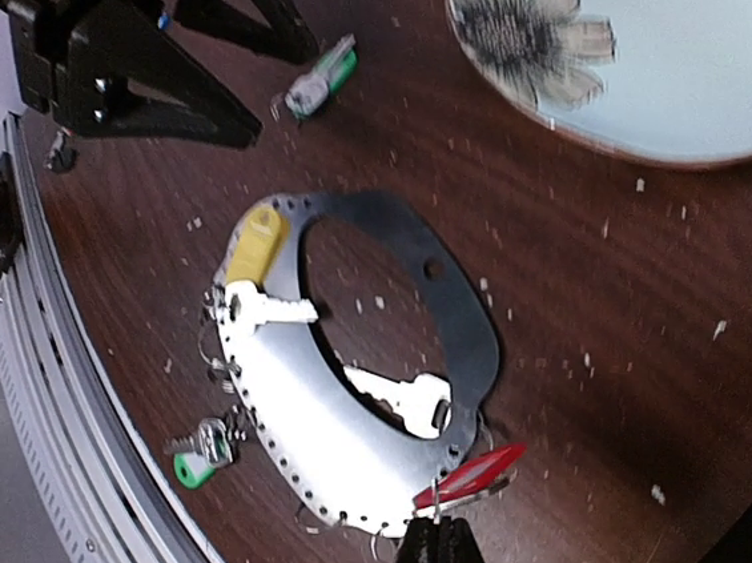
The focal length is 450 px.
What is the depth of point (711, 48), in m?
0.159
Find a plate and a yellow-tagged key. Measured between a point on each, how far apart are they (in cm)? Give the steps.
Plate: pixel (690, 72), depth ≈ 16.1 cm
Yellow-tagged key: pixel (264, 230), depth ≈ 21.1 cm
Difference in the image plane ≈ 20.8 cm
Depth difference = 21.1 − 16.1 = 5.0 cm
Distance = √(difference in the image plane² + depth difference²) = √(20.8² + 5.0²) = 21.4 cm
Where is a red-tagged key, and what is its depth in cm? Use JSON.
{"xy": [474, 477], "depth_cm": 10.7}
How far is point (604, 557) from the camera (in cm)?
14.9
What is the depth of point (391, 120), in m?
0.209
